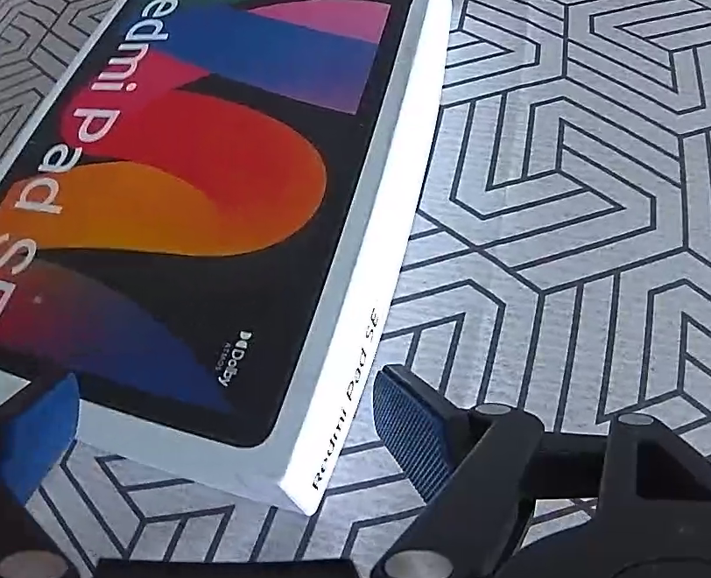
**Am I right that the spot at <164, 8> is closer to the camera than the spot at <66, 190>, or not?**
No.

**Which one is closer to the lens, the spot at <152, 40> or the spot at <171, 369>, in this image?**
The spot at <171, 369>.

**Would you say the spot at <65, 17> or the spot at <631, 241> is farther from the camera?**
The spot at <65, 17>.

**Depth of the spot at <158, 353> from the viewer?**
174 millimeters.

